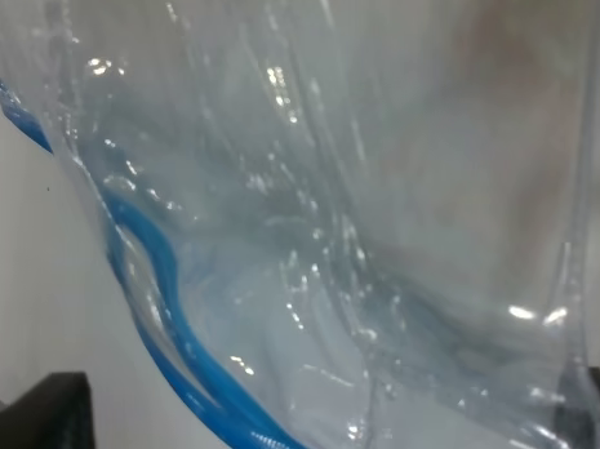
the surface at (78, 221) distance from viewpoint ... 13.8 in.
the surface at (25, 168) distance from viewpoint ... 16.1 in.
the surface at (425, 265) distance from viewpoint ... 6.4 in.
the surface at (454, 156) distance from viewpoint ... 6.2 in.
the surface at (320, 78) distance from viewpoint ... 7.4 in.
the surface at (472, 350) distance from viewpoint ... 6.0 in.
